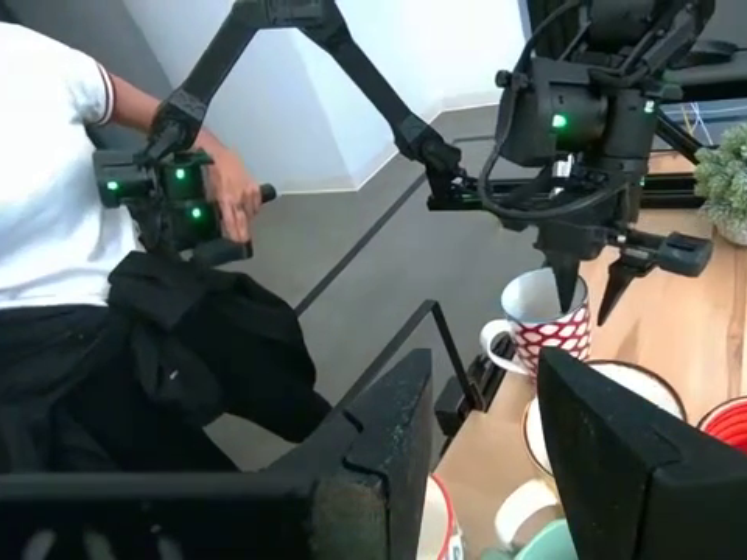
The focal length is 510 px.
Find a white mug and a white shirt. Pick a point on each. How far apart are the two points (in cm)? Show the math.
White mug: at (540, 327), depth ≈ 45.8 cm
White shirt: at (31, 243), depth ≈ 62.7 cm
Offset across the image ≈ 61.3 cm
Depth offset = 62.7 - 45.8 = 16.9 cm
Straight-line distance = √(offset across the image² + depth offset²) = √(61.3² + 16.9²) = 63.6 cm
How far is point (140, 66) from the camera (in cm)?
308.7
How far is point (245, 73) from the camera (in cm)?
310.0
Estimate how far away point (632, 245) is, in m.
0.424
